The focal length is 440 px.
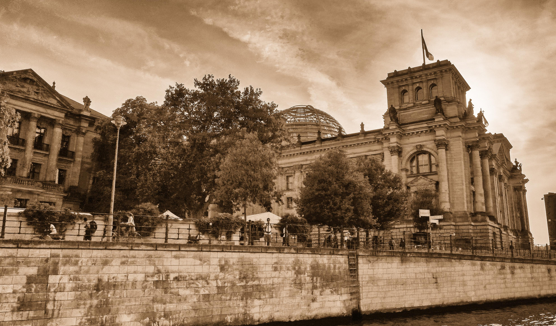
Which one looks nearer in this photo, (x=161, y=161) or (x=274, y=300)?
(x=274, y=300)

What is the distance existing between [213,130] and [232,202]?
19.8 ft

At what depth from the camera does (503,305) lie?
2752 cm

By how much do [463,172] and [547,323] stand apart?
32.2 metres

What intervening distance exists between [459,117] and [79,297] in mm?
49628

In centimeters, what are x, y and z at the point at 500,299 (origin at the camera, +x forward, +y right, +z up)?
(2792, 1450, -894)

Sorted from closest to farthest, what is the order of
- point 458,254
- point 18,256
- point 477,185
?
point 18,256 < point 458,254 < point 477,185

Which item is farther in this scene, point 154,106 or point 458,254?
point 154,106

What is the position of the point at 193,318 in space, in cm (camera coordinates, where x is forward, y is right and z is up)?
(1833, -348, -640)

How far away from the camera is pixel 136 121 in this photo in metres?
38.6

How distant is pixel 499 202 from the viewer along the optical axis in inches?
2406

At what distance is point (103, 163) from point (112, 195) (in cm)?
2336

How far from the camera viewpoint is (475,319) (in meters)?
22.1

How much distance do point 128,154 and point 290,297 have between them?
20417 millimetres

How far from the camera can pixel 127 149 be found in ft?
121

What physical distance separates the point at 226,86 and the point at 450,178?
31.3 m

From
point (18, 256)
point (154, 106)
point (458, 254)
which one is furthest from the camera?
point (154, 106)

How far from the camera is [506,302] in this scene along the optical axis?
28042 millimetres

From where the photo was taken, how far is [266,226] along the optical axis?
78.9 feet

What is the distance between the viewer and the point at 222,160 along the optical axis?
30.6m

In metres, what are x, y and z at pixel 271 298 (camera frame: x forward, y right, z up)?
(20.48, -0.31, -6.28)

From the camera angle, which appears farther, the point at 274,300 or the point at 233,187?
the point at 233,187

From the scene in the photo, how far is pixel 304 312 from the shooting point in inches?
838
